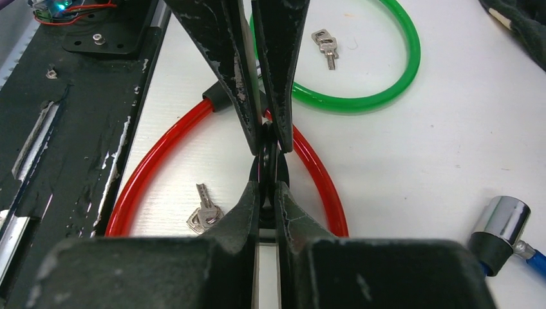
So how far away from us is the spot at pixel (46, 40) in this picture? I'd say 27 centimetres.
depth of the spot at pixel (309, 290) It's 3 centimetres away.
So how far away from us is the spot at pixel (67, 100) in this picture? Somewhere near 24 centimetres.
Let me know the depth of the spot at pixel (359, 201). Looks like 22 centimetres.
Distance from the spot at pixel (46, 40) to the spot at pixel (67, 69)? It comes to 5 centimetres.
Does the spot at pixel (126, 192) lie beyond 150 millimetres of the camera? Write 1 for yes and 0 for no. 1
